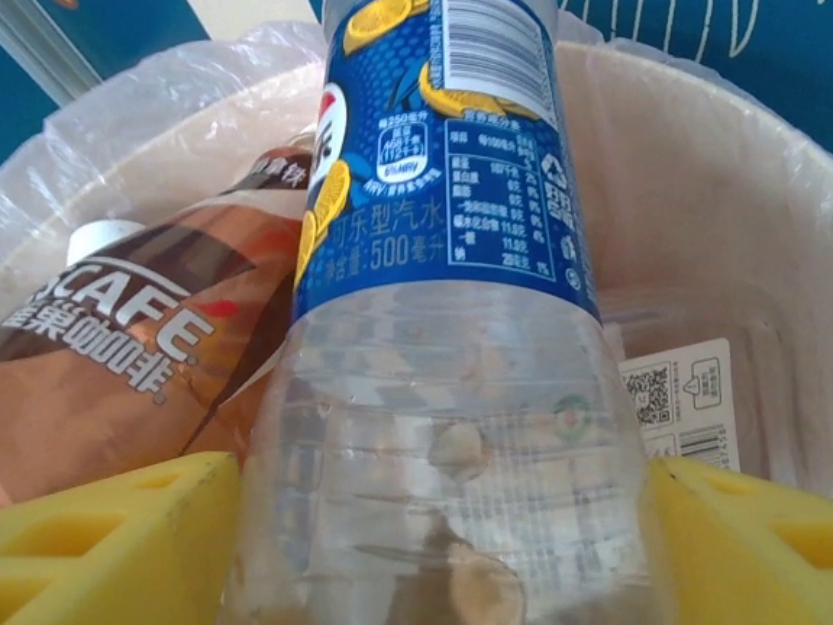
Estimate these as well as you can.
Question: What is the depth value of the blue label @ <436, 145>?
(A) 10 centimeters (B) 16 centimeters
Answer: A

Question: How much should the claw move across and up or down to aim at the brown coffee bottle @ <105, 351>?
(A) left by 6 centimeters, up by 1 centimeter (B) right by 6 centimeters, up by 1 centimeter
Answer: A

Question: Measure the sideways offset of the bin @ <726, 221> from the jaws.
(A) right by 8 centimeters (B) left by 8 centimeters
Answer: A

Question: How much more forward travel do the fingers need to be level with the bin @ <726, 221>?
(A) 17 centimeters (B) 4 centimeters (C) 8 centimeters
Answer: C

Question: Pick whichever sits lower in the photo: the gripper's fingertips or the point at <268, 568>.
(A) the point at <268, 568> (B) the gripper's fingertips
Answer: A

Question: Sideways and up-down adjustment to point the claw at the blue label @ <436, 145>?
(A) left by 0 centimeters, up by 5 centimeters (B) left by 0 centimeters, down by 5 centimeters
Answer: A

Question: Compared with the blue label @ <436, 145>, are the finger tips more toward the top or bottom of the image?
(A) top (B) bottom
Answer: B

